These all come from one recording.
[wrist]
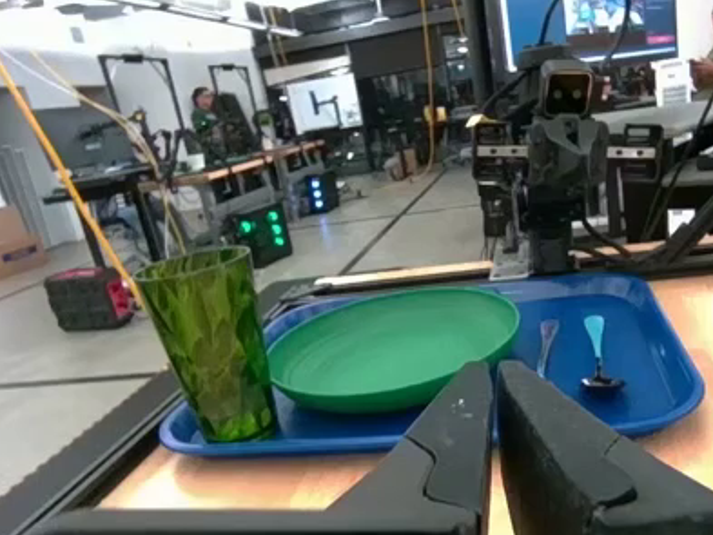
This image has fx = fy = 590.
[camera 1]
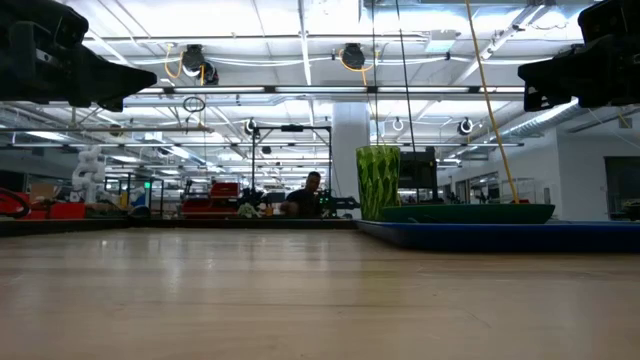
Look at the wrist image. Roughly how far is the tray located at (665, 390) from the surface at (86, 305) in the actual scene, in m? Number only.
4.27

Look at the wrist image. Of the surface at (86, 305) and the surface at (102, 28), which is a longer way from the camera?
surface at (102, 28)

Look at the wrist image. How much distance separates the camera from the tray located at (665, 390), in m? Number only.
0.43

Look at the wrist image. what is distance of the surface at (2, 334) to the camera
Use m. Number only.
4.57

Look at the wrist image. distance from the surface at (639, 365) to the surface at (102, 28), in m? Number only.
6.29

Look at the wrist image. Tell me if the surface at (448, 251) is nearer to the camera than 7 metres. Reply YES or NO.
YES

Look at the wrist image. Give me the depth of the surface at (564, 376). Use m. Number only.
0.49

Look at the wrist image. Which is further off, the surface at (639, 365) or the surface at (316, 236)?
surface at (316, 236)

